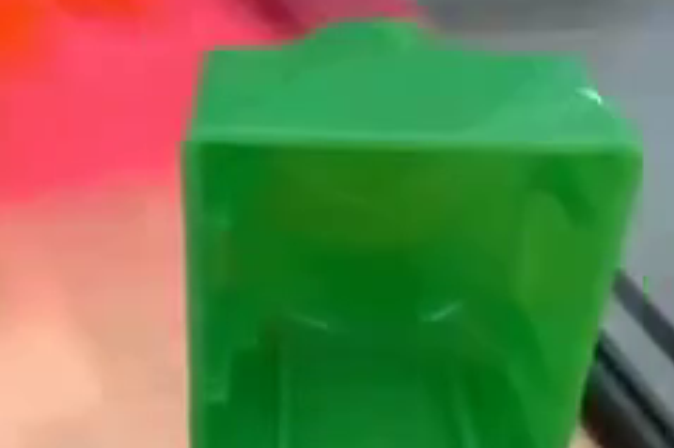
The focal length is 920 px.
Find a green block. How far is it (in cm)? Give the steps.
Position in the image: (410, 164)
Edges: (193, 360), (590, 360)
Size in pixels = 590 - 193 = 397 px
Actual size ≈ 3.2 cm
Depth = focal length · actual size / size in pixels = 920 · 3.2 / 397 = 7.4 cm
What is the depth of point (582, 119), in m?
0.069
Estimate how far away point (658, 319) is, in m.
1.738
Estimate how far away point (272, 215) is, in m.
0.071
